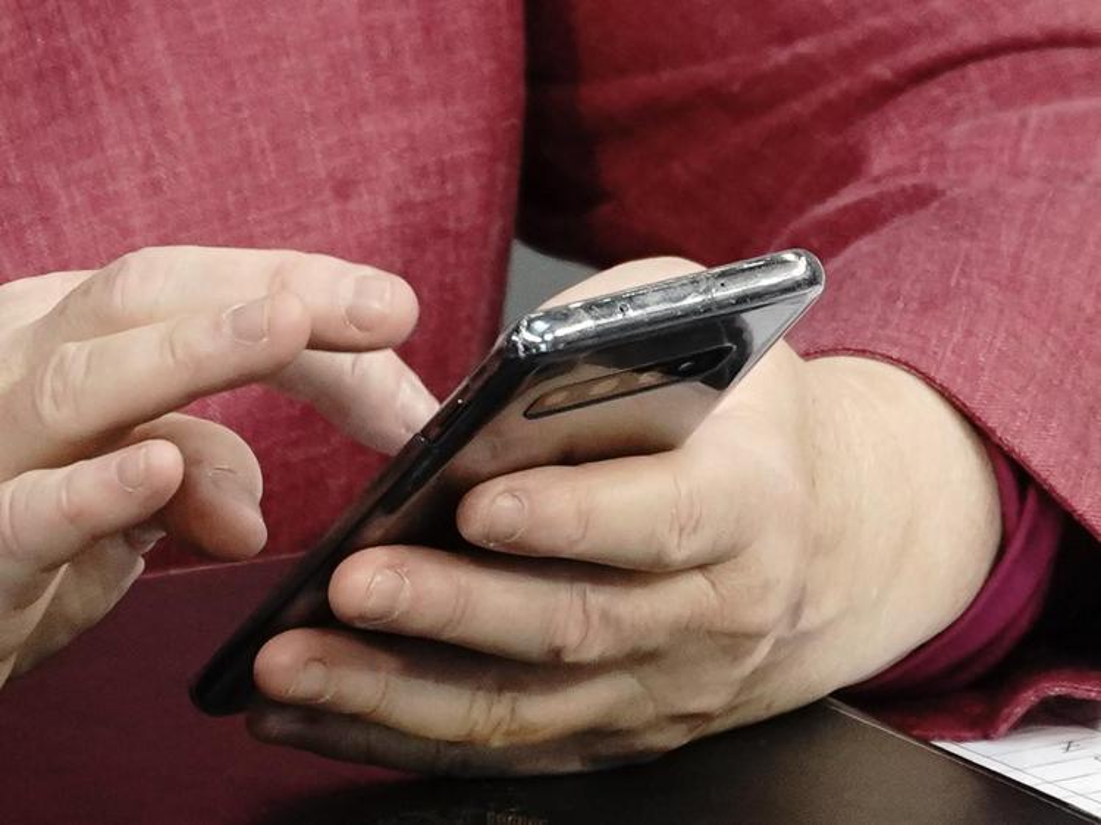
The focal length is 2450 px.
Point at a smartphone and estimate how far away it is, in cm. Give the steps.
Position in the image: (543, 422)
Endpoints: (191, 686), (808, 254)
Size in the image = sqrt((808 - 191)**2 + (686 - 254)**2) = 753 px
True size ~ 14.0 cm
Distance from the camera = focal length * true size / size in the image = 2450 * 14.0 / 753 = 45.6 cm
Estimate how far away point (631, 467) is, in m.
0.494
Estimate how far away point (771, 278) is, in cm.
44.4
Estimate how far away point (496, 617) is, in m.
0.489
